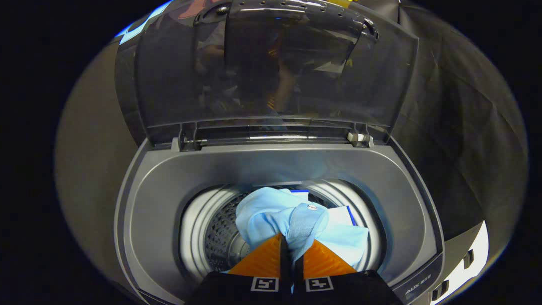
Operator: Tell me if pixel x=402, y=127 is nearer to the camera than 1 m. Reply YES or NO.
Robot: YES
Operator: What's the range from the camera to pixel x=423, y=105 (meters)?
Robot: Estimated at 0.388 m.
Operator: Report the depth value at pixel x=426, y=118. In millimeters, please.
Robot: Close to 394 mm.
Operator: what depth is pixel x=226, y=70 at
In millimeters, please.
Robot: 174 mm from the camera.
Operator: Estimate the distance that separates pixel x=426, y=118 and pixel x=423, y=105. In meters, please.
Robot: approx 0.063 m
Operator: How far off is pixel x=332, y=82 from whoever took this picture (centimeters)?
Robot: I'd say 19.6 cm.
